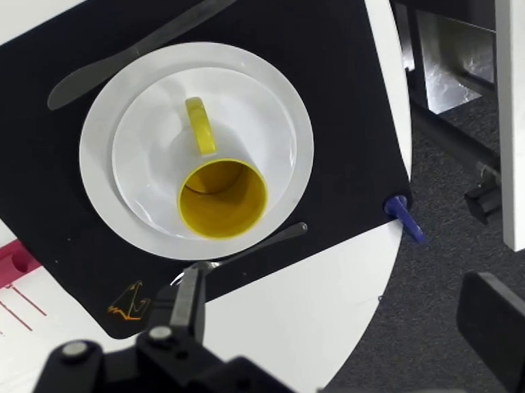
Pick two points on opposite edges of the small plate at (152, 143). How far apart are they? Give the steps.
Actual size ≈ 18.9 cm
Edge pixels: (116, 182), (289, 117)
Apparent size = √((289 − 116)² + (182 − 117)²) = 185 px
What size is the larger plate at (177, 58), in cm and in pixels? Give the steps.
Actual size ≈ 23.9 cm
Edge pixels: (80, 164), (312, 138)
Apparent size = √((312 − 80)² + (164 − 138)²) = 233 px
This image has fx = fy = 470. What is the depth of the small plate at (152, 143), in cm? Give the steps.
Distance from the camera = focal length × actual size / apparent size = 470 × 18.9 / 185 = 48.0 cm
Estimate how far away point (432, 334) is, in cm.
194.3
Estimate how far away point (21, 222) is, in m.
0.514
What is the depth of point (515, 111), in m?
0.522
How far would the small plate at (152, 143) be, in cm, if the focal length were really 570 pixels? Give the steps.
Distance from the camera = focal length × actual size / apparent size = 570 × 18.9 / 185 = 58.2 cm
